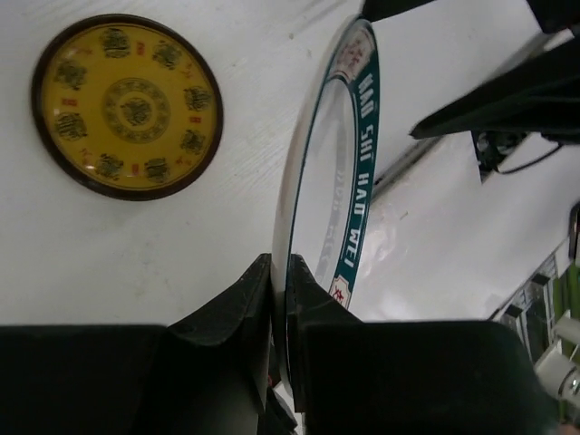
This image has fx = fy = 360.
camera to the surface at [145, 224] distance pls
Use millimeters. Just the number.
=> 344
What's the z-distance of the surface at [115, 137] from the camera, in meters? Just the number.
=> 0.304
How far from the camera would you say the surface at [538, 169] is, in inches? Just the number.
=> 27.3
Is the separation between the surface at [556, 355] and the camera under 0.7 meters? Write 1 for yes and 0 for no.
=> 0
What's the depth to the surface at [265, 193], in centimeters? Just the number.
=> 40.2
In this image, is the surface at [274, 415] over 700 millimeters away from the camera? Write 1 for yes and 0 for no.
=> 0
